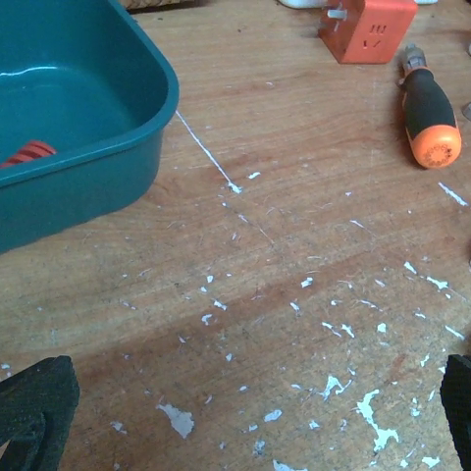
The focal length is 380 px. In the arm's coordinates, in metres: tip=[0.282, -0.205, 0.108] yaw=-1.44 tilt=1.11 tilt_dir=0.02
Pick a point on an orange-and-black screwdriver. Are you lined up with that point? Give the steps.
Orange-and-black screwdriver: pixel (433, 132)
Going straight down, the gripper lands at: (215, 440)
Offset right in the image ≈ 0.139 m
Offset up in the image ≈ 0.199 m
Image right, in the arm's axes = (cos(yaw), sin(yaw)) = (cos(-1.44), sin(-1.44)) = (0.130, -0.991)
Image up, in the arm's axes = (-sin(yaw), cos(yaw)) = (0.991, 0.130)
Move = offset right × image right + offset up × image up = 0.139 × (0.130, -0.991) + 0.199 × (0.991, 0.130) = (0.215, -0.112) m
Target = tip + move = (0.282, -0.205) + (0.215, -0.112) = (0.497, -0.317) m
Distance to move = √(0.215² + (-0.112)²) = 0.242 m
Lined up (within 0.02 m)? 0.242 ≥ 0.02, so no
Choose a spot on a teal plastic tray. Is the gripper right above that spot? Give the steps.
Teal plastic tray: pixel (67, 74)
Going straight down, the gripper lands at: (215, 440)
Offset right in the image ≈ -0.125 m
Offset up in the image ≈ 0.226 m
Image right, in the arm's axes = (cos(yaw), sin(yaw)) = (cos(-1.44), sin(-1.44)) = (0.130, -0.991)
Image up, in the arm's axes = (-sin(yaw), cos(yaw)) = (0.991, 0.130)
Move = offset right × image right + offset up × image up = -0.125 × (0.130, -0.991) + 0.226 × (0.991, 0.130) = (0.208, 0.153) m
Target = tip + move = (0.282, -0.205) + (0.208, 0.153) = (0.490, -0.052) m
Distance to move = √(0.208² + 0.153²) = 0.258 m
Lined up (within 0.02 m)? 0.258 ≥ 0.02, so no
